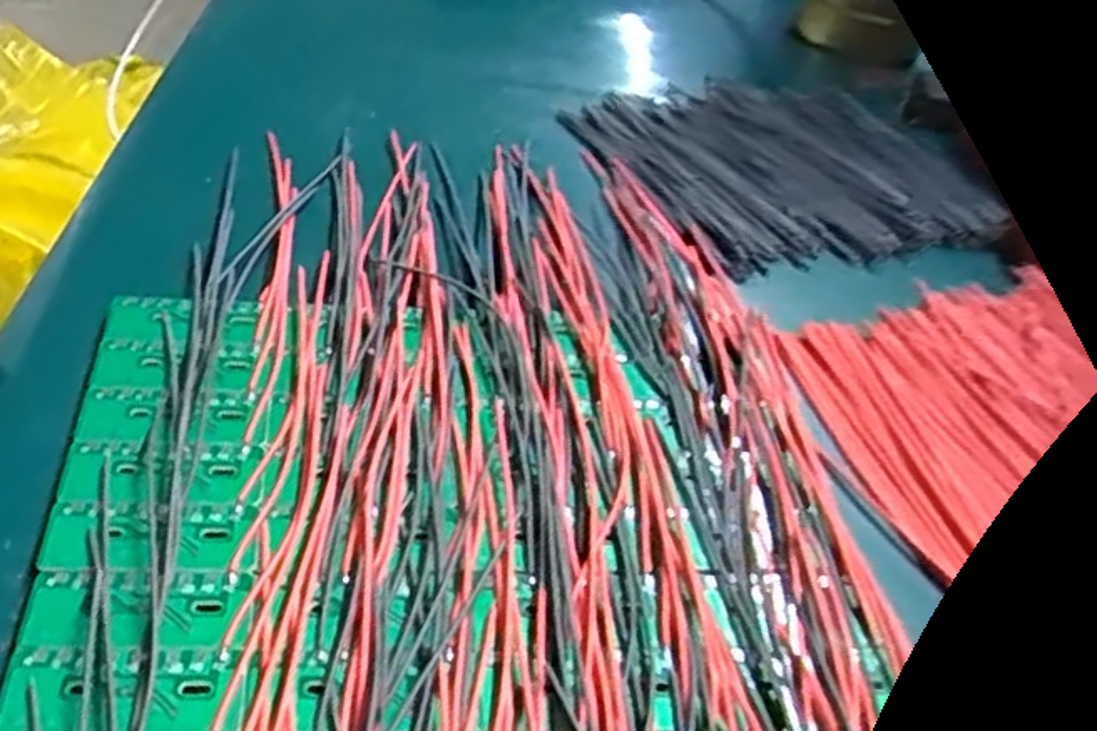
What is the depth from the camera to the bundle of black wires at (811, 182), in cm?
39.4
